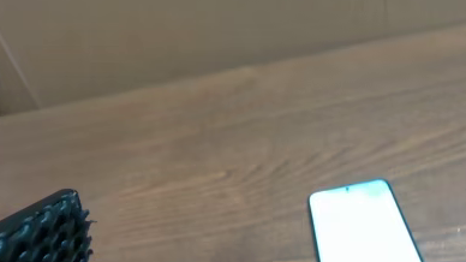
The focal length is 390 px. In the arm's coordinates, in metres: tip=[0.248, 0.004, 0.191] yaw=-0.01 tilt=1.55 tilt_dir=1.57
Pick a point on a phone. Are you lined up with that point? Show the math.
Phone: at (370, 258)
Going straight down, the gripper lands: below the image
Gap right in the image ~ 0.037 m
Gap up in the image ~ 0.131 m
Image right, in the arm's axes = (cos(yaw), sin(yaw)) = (cos(-0.01), sin(-0.01)) = (1.000, -0.010)
Image up, in the arm's axes = (-sin(yaw), cos(yaw)) = (0.010, 1.000)
Move = gap right * image right + gap up * image up = 0.037 * (1.000, -0.010) + 0.131 * (0.010, 1.000) = (0.038, 0.131) m
Goal = tip + move = (0.248, 0.004) + (0.038, 0.131) = (0.286, 0.135) m
Length of the move = sqrt(0.038**2 + 0.131**2) = 0.136 m
Lined up (within 0.02 m)? 0.136 >= 0.02, so no
